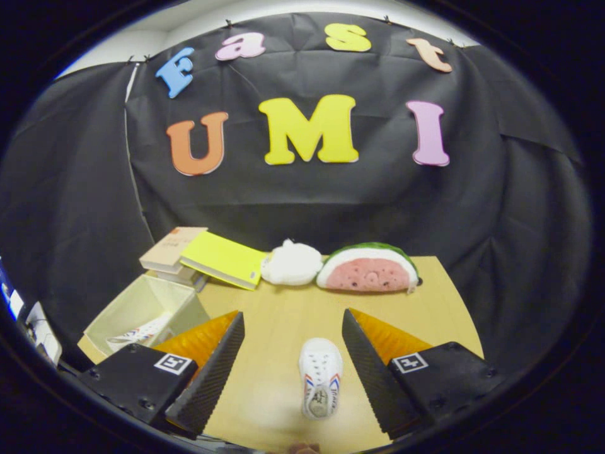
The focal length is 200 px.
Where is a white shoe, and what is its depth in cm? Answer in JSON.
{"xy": [321, 358], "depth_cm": 30.3}
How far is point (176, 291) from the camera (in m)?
0.39
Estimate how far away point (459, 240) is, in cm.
69.1
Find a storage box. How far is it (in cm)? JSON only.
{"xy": [155, 297], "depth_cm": 43.7}
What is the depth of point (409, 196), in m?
0.66
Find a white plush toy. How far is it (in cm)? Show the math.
Position in the image: (292, 263)
Opposite edges: (267, 257), (317, 272)
Apparent size = √((317 - 267)² + (272 - 257)²) = 52 px
Actual size ≈ 15.3 cm
Depth = focal length · actual size / apparent size = 200 · 15.3 / 52 = 58.8 cm
